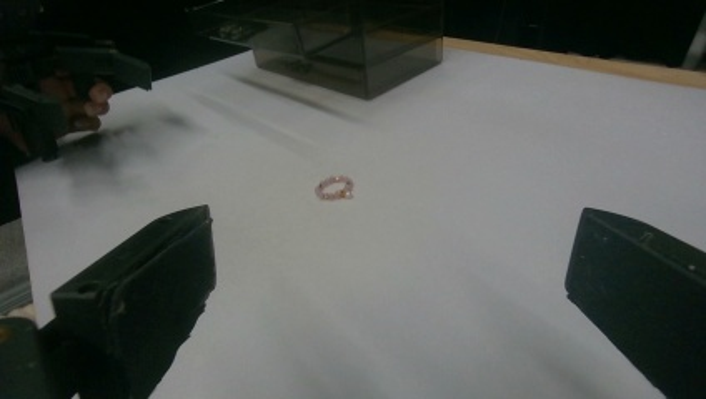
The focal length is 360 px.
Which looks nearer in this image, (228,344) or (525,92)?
(228,344)

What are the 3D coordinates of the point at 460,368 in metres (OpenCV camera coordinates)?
(0.047, 0.074, 0.158)

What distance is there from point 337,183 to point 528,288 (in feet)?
0.49

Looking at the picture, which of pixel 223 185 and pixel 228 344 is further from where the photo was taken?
pixel 223 185

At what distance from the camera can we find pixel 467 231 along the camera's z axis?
0.22m

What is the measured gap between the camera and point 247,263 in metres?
0.23

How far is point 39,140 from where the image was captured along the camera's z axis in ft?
1.07

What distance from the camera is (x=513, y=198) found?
0.24 m

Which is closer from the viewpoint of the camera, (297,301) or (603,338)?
(603,338)

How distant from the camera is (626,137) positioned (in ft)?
0.91

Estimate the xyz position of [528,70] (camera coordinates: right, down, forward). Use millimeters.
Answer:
(196, -143, 401)

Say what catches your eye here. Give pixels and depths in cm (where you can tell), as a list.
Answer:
- box [350, 42]: 35.9 cm
- ring [333, 188]

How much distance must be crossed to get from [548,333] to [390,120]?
236 mm

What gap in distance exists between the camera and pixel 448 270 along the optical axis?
0.20 meters

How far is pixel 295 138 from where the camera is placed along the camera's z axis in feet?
1.12

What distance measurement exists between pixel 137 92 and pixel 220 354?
0.47m

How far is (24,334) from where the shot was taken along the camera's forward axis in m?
0.05

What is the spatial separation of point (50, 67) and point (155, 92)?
0.20 metres
